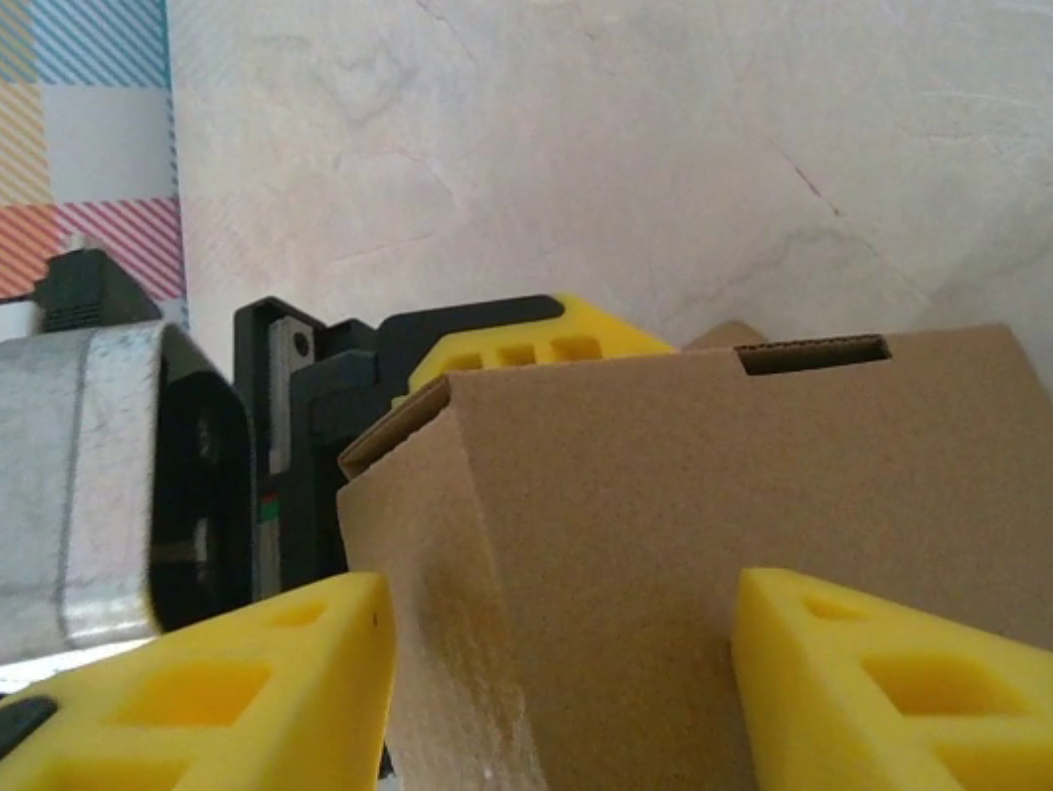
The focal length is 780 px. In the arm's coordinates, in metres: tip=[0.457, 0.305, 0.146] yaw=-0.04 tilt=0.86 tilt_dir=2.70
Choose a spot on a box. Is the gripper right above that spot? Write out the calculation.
Box: at (718, 493)
Spot straight below the gripper: (561, 611)
Offset right in the image ≈ 0.008 m
Offset up in the image ≈ 0.012 m
Image right, in the arm's axes = (cos(yaw), sin(yaw)) = (cos(-0.04), sin(-0.04)) = (0.999, -0.040)
Image up, in the arm's axes = (-sin(yaw), cos(yaw)) = (0.040, 0.999)
Move = offset right × image right + offset up × image up = 0.008 × (0.999, -0.040) + 0.012 × (0.040, 0.999) = (0.008, 0.012) m
New position = tip + move = (0.457, 0.305) + (0.008, 0.012) = (0.465, 0.317) m
Length of the move = √(0.008² + 0.012²) = 0.014 m
Lined up (within 0.02 m)? 0.014 < 0.02, so yes
